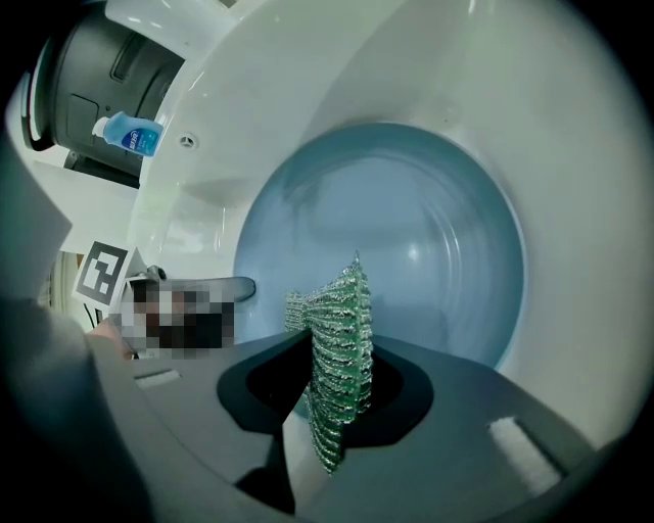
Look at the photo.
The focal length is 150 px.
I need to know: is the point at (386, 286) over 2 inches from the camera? Yes.
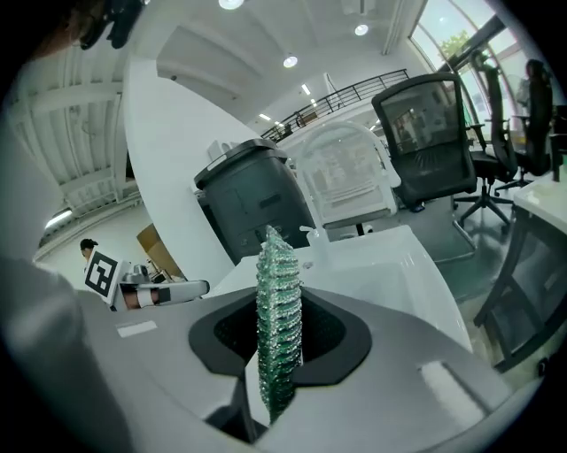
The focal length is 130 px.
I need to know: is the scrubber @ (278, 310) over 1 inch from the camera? Yes.
